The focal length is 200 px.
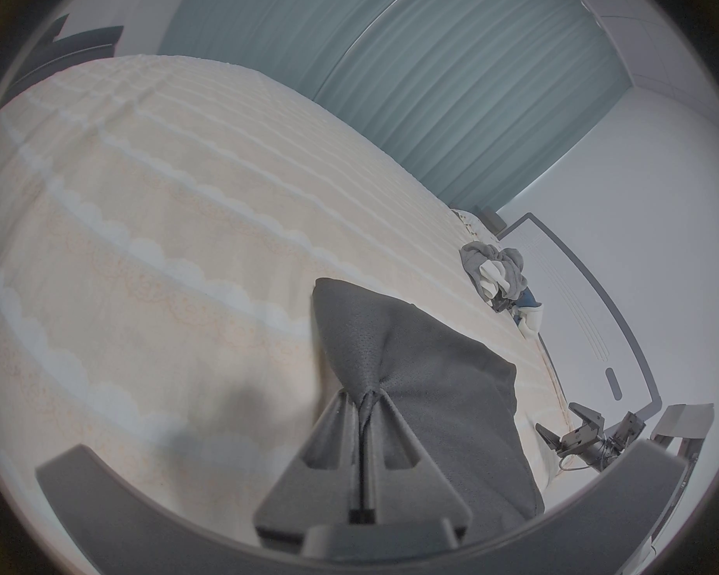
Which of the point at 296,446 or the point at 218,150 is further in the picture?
the point at 218,150

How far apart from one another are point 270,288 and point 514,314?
0.840 m

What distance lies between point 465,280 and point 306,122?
0.575 metres

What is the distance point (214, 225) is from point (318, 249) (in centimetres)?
8.8

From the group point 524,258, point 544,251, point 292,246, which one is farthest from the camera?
point 524,258

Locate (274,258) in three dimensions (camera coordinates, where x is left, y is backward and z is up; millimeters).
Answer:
(63, -141, 21)

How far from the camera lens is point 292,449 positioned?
8.1 cm

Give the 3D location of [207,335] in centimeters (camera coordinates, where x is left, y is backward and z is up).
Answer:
(7.7, -8.6, -2.5)

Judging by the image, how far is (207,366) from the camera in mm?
78

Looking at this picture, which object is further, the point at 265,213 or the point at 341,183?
the point at 341,183

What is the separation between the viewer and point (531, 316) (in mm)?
590

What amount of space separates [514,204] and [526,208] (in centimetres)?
15.3

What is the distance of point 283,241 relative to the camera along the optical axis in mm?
156

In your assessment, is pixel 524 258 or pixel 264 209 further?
pixel 524 258

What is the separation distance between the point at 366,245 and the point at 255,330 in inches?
6.48

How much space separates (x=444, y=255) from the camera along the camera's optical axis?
442 millimetres

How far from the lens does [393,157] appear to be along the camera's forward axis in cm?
133.7

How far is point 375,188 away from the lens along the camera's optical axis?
0.412 meters

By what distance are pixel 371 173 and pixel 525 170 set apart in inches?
66.22

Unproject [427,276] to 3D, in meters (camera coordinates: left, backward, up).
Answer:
(-0.103, -0.300, 0.017)

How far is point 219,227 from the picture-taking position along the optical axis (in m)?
0.123

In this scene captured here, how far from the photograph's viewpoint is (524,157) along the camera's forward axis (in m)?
1.151

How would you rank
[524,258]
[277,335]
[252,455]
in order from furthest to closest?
1. [524,258]
2. [277,335]
3. [252,455]
